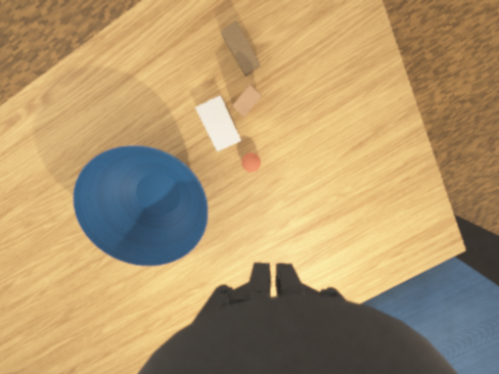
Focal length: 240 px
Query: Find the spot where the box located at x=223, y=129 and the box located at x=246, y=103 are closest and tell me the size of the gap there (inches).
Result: 0.4
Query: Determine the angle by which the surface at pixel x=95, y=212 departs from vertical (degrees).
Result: 30
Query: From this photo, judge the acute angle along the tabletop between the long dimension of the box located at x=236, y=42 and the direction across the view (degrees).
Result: 57
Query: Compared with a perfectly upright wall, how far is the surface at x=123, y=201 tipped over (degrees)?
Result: 51
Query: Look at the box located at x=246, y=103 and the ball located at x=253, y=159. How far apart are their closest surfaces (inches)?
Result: 2.4
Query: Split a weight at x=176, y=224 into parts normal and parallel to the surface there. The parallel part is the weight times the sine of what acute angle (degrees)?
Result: 40
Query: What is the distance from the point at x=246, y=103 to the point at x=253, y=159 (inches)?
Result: 3.7
